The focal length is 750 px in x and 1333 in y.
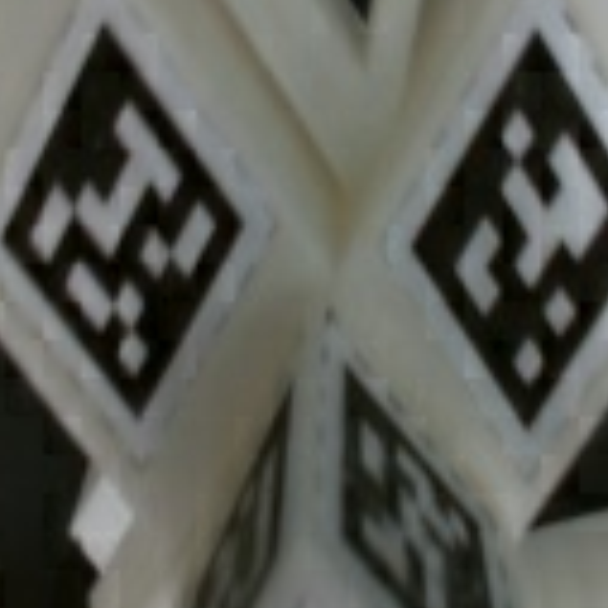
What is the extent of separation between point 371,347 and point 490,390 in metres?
0.014

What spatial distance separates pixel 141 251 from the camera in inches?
3.44

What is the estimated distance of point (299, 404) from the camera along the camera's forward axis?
7.9 centimetres

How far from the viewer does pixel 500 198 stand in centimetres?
8.3

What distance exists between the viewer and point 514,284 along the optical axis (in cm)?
8.5

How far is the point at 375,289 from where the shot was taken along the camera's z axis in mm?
87

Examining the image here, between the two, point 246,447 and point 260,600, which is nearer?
point 260,600

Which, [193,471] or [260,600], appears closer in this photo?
[260,600]

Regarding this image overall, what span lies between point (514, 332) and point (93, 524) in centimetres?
12.2

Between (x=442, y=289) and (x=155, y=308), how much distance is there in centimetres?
3.3

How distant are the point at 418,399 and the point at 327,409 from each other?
1.8 centimetres

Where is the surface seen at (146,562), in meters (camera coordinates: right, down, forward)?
(-0.020, 0.018, 0.099)

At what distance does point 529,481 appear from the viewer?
0.295 ft

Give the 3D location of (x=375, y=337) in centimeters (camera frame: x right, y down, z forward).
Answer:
(0.8, 0.2, 8.8)

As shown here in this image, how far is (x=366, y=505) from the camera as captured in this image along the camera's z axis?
0.231 feet

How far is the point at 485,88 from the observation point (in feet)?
0.265

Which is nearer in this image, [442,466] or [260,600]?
[260,600]

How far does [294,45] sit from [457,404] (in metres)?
0.031

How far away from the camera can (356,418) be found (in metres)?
0.078

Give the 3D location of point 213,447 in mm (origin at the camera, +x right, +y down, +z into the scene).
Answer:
(-11, 10, 93)
